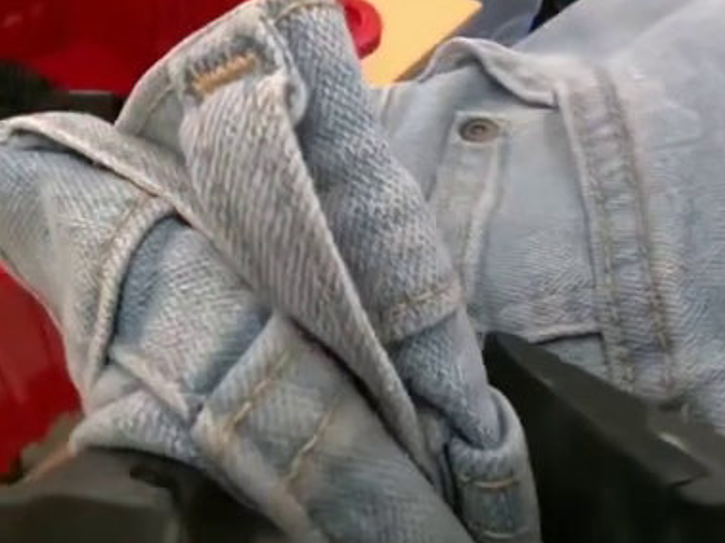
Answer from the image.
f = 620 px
camera to pixel (452, 440) distance pls
Reply in plain English. 3.2 inches.
How far from the camera would you say pixel (662, 538) is? Reply in plain English. About 2.4 inches.
Estimate, in the real 3D scene, the distance from pixel (85, 8) to pixel (251, 54). Reply in plain English. Best guess: 26.3 inches.
